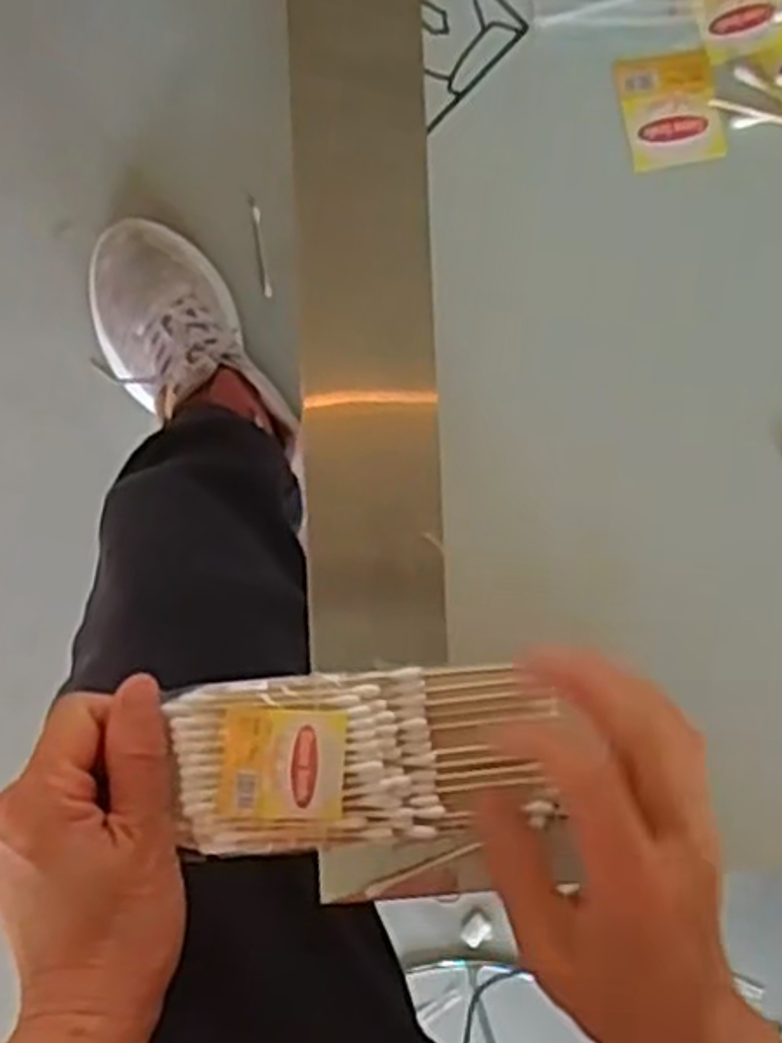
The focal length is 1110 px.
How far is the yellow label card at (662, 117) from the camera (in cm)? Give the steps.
Edge pixels: (661, 53), (682, 165)
True size ≈ 4.6 cm
Size in the image = √((682 − 661)² + (165 − 53)²) = 114 px
Depth = focal length × true size ÷ size in the image = 1110 × 4.6 ÷ 114 = 44.8 cm
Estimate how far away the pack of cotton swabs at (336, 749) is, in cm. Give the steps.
Edge pixels: (170, 744), (554, 707)
True size ≈ 14.2 cm
Size in the image = √((554 − 170)² + (744 − 707)²) = 386 px
Depth = focal length × true size ÷ size in the image = 1110 × 14.2 ÷ 386 = 40.8 cm
